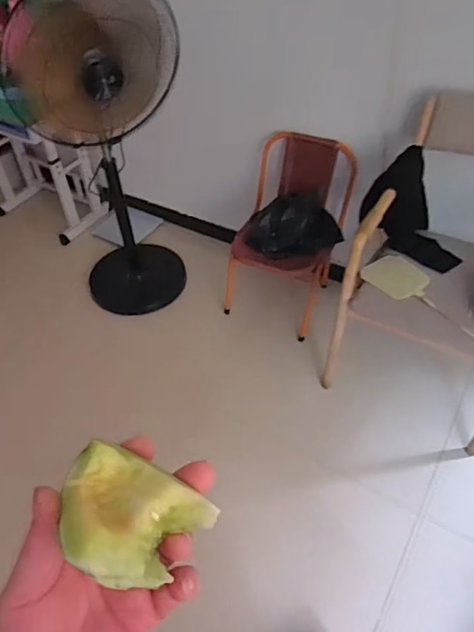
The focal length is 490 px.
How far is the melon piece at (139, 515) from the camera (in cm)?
23.2
